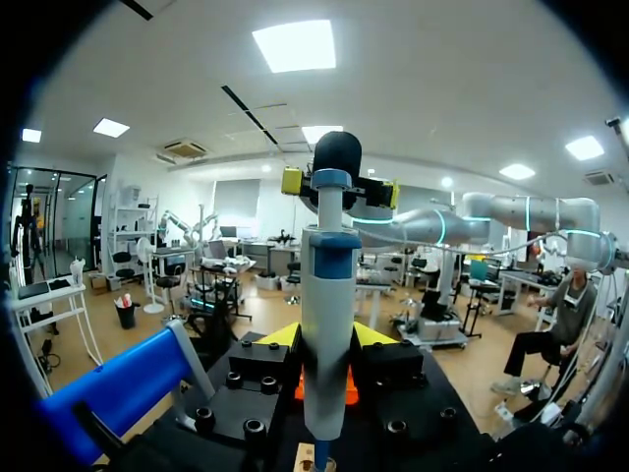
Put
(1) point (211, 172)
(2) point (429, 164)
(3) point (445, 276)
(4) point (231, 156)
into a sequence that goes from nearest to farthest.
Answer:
(3) point (445, 276)
(2) point (429, 164)
(4) point (231, 156)
(1) point (211, 172)

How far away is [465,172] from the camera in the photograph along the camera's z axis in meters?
3.31

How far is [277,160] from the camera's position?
3848 mm

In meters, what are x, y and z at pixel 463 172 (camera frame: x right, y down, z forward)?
(2.787, -1.477, 3.320)

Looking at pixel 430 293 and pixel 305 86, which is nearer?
pixel 305 86

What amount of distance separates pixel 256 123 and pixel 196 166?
2.35 meters

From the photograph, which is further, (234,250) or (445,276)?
(234,250)

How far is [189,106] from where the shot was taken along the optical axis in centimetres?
172.3

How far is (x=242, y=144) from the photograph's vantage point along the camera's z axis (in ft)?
10.47

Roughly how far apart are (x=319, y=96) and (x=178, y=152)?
10.199 ft

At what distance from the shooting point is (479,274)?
2014mm

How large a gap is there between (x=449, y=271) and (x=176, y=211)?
5.92 meters

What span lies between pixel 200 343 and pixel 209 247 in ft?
4.05

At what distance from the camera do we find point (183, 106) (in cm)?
168.0

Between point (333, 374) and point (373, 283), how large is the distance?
1.67 m

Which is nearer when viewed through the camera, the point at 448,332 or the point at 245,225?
the point at 448,332

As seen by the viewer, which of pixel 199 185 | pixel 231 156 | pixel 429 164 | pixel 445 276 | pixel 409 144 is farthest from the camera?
pixel 199 185

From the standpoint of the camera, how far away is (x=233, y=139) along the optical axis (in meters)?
2.92

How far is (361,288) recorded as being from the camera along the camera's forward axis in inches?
64.34

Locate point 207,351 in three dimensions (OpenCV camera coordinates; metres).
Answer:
(-0.590, 0.534, 0.841)

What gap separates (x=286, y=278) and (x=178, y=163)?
12.200 feet

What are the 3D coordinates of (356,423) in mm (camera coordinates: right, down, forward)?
(70, 387, 330)

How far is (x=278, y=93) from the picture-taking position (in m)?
1.79
